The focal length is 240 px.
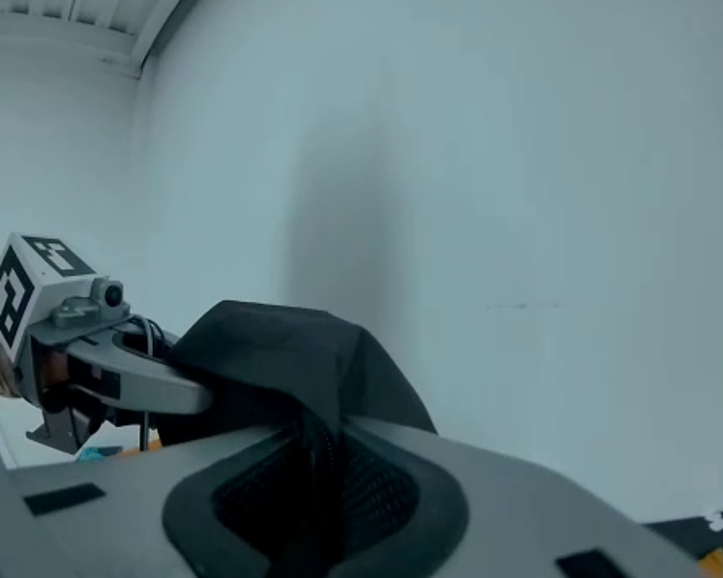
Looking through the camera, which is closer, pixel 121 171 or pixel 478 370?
pixel 478 370

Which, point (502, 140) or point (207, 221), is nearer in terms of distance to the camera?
point (502, 140)

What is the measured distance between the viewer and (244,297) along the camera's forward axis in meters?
0.568

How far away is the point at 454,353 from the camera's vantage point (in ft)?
1.162

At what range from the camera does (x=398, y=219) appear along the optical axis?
14.83 inches

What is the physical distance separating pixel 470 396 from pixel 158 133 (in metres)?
1.475

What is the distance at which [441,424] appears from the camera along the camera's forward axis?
369 mm

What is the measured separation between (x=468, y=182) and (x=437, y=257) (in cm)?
11.4

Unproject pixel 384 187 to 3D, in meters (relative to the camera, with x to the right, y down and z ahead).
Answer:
(0.039, -0.163, 0.382)

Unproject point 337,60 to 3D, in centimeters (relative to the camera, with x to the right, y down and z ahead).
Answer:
(-3.5, -45.9, 38.8)

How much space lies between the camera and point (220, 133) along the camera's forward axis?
1.910ft

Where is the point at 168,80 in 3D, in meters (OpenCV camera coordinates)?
(-0.912, -1.044, 0.762)

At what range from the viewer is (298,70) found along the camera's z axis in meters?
0.434

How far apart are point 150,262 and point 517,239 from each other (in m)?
1.264

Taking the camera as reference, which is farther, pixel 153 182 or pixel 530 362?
pixel 153 182

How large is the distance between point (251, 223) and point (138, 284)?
3.116 ft

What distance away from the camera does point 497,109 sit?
0.283 m

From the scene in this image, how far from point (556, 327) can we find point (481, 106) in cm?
31.7

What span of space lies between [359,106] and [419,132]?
131 mm

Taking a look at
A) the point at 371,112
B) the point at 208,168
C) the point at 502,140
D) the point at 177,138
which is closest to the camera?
the point at 502,140

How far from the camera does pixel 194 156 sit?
0.654 m

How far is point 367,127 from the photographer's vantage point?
38.0 centimetres

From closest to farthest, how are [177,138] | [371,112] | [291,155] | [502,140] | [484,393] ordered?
[502,140] → [484,393] → [371,112] → [291,155] → [177,138]
